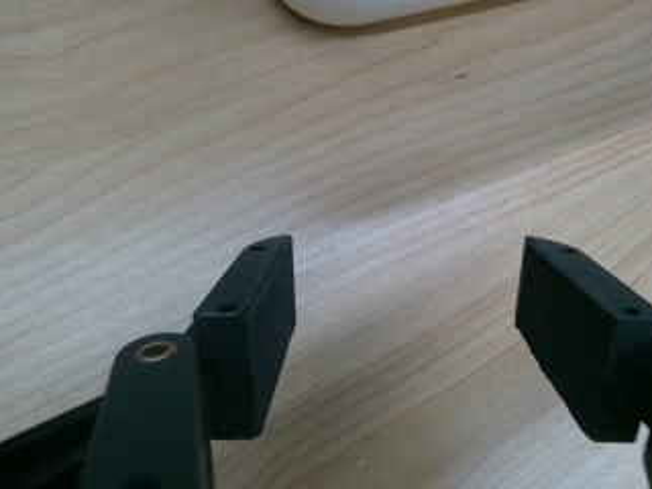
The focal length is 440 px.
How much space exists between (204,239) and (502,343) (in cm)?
9.7

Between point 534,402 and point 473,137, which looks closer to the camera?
point 534,402

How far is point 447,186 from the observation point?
0.153 m

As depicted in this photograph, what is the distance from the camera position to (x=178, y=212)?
0.473 ft

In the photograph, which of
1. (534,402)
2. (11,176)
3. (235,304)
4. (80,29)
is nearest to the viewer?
(235,304)

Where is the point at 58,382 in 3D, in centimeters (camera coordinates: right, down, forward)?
(-7.1, 3.6, 12.3)

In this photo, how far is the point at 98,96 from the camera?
0.529 feet

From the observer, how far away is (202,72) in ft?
0.551

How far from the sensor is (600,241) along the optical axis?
0.480 ft

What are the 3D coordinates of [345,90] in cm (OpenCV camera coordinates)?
(0.8, -5.9, 16.8)

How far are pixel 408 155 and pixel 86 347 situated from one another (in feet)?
0.383

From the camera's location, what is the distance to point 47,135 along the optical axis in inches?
6.06

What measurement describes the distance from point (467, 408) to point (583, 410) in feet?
0.172

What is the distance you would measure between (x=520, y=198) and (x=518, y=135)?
0.093 ft

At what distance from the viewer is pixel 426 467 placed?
0.116m

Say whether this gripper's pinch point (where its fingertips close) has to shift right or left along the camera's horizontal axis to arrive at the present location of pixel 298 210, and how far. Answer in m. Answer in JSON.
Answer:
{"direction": "left", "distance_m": 0.028}

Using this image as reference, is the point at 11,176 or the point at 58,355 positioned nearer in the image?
the point at 58,355

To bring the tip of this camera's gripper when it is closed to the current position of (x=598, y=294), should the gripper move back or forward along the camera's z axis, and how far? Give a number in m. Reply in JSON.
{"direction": "back", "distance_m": 0.040}

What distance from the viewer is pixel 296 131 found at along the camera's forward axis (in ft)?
0.523

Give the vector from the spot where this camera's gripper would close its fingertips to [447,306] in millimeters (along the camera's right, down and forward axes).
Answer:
(18, 12, 23)

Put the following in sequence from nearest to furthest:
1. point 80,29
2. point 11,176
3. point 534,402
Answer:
point 534,402
point 11,176
point 80,29

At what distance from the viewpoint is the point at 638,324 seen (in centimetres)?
6.4

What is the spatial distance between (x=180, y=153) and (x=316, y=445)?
102mm

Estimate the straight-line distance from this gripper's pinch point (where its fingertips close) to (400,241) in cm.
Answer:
3.3

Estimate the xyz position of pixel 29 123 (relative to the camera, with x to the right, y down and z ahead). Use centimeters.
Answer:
(-9.8, -4.0, 15.6)

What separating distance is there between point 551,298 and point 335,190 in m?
0.083

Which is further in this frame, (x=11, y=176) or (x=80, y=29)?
(x=80, y=29)
